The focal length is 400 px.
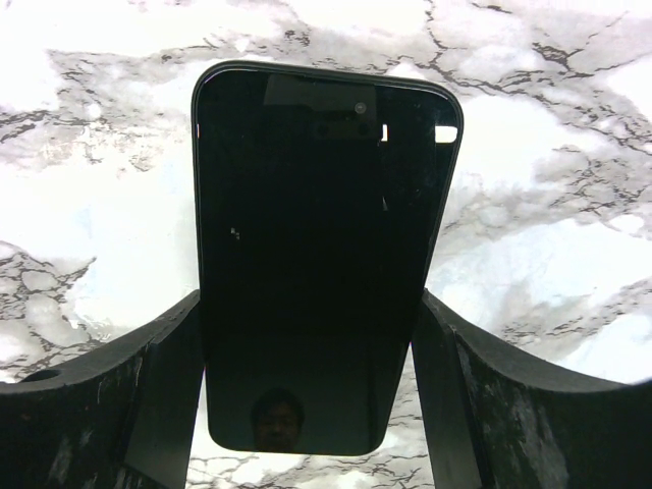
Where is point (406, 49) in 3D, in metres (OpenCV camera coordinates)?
(0.027, -0.067, 0.135)

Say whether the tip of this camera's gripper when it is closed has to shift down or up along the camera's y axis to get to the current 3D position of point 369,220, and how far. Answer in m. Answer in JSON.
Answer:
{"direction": "up", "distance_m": 0.028}

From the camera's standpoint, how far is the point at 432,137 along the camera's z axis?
0.373 ft

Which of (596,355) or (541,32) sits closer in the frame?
(541,32)

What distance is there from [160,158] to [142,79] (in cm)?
2.6

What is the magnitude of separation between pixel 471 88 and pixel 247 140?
0.269 feet

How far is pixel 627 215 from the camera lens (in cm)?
15.5

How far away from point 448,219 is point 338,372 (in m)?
0.070

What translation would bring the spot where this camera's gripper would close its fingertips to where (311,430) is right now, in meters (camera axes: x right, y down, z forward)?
(-0.001, 0.051, 0.005)

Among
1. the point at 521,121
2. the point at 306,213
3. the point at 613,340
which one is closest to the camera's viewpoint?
the point at 306,213

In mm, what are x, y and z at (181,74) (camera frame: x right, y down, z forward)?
(-49, -58, 133)

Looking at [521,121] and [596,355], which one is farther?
[596,355]

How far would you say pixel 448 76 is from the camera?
0.138m

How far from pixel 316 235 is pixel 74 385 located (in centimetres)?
7.4

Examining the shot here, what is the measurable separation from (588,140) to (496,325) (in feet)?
0.258

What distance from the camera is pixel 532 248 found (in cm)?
15.6

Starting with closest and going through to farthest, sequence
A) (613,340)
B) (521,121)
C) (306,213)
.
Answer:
(306,213)
(521,121)
(613,340)

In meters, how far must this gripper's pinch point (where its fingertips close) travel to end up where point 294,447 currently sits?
0.062

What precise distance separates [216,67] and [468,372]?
98 millimetres

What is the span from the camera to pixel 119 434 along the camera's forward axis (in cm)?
7.8

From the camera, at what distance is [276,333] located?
13.6 centimetres

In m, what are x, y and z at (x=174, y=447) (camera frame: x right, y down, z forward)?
(-0.041, 0.053, 0.105)

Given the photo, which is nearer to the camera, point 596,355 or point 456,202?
point 456,202

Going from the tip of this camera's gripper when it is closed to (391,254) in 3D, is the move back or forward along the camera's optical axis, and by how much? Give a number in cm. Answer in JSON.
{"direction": "back", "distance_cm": 2.2}

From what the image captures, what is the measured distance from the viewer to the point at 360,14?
0.132m

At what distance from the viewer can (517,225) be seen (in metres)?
0.153

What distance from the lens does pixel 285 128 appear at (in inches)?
4.36
